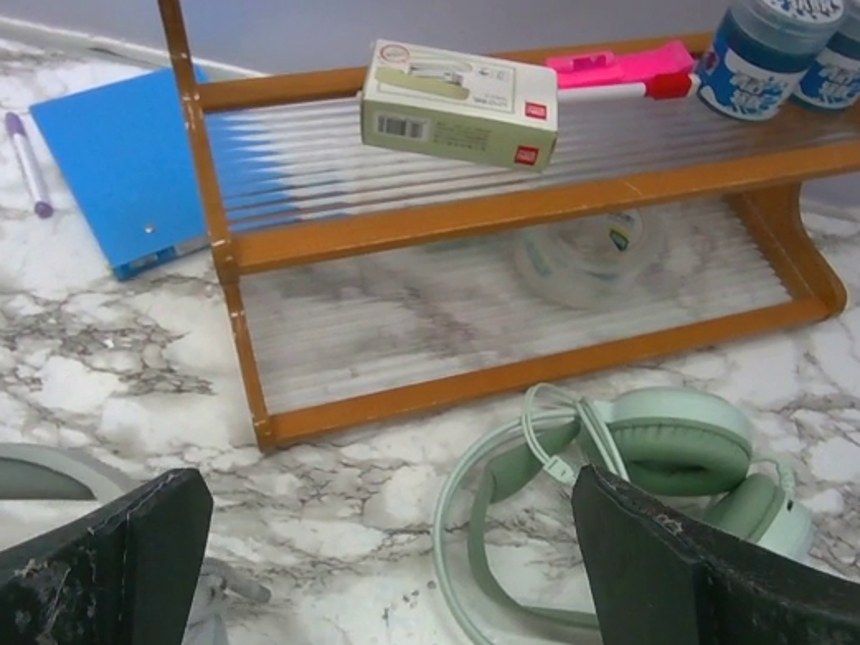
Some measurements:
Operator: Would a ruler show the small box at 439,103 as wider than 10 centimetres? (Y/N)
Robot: N
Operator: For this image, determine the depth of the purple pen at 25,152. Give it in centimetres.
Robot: It's 55.4 centimetres away.
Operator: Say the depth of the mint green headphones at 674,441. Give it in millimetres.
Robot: 402 millimetres.
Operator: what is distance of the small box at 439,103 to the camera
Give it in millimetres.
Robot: Somewhere near 363 millimetres.
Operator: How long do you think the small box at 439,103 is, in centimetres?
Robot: Estimated 11.0 centimetres.
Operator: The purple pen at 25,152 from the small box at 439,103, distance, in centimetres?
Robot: That's roughly 40.2 centimetres.
